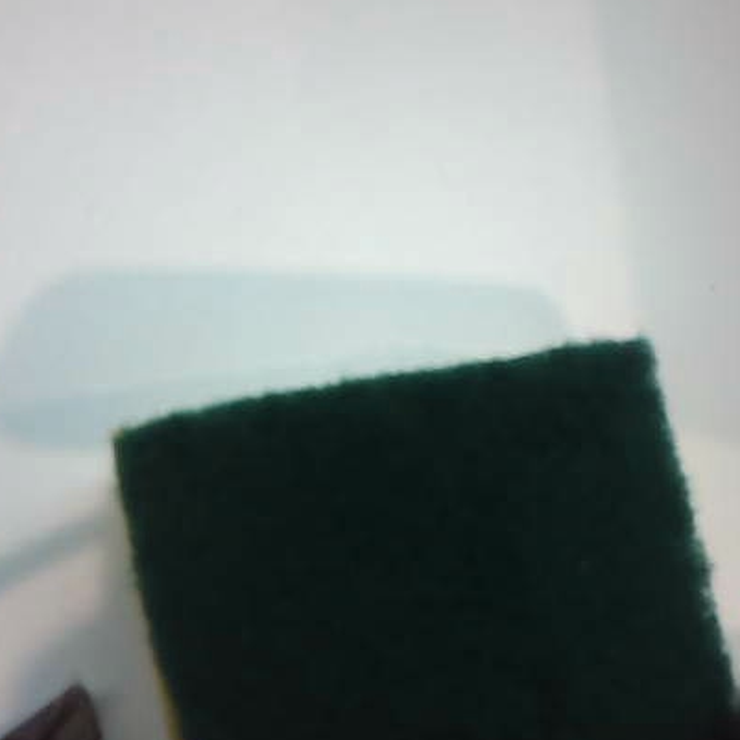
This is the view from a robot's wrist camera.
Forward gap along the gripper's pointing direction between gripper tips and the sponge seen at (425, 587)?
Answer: 0.009 m
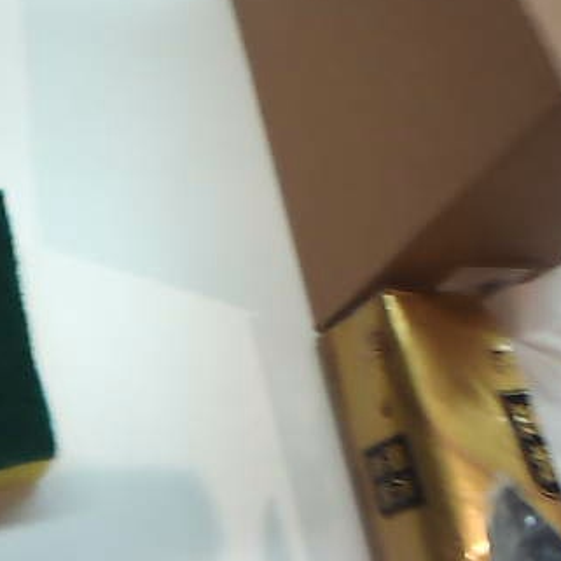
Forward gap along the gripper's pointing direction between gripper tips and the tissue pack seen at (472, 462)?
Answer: 0.141 m
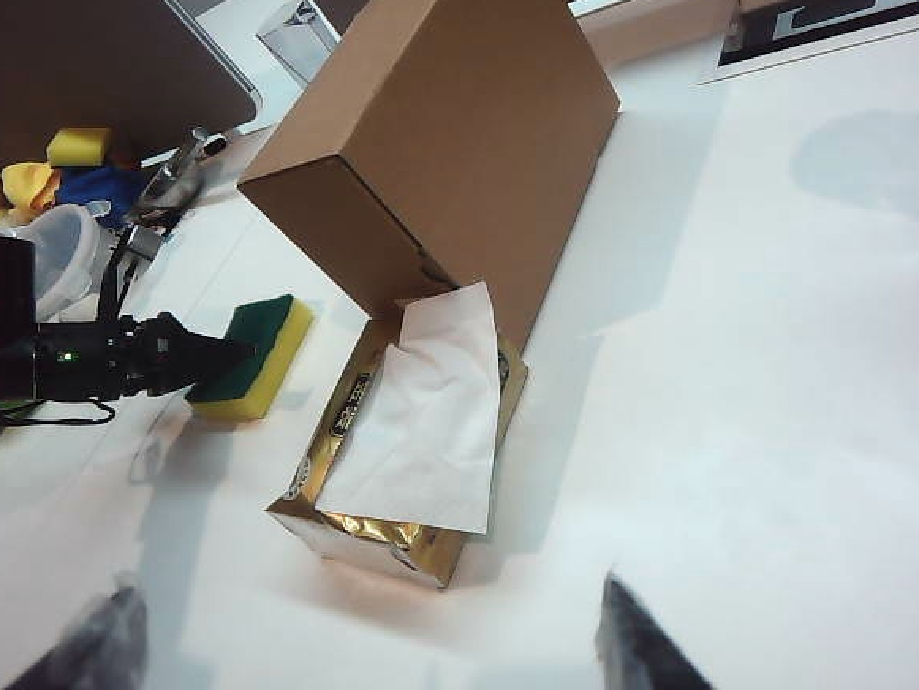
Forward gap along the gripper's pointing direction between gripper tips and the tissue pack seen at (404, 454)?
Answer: 0.205 m
